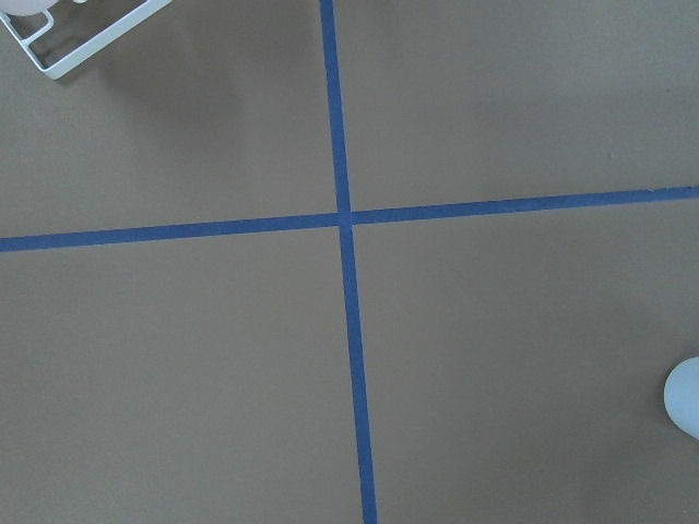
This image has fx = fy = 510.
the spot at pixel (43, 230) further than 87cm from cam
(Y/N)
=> N
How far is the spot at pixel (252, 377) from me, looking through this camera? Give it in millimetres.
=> About 367mm from the camera.
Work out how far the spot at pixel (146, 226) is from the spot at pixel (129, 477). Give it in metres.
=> That's roughly 0.180m.
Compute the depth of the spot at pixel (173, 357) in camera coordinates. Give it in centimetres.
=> The camera is 36.5cm from the spot at pixel (173, 357).
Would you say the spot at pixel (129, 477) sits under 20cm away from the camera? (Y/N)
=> N
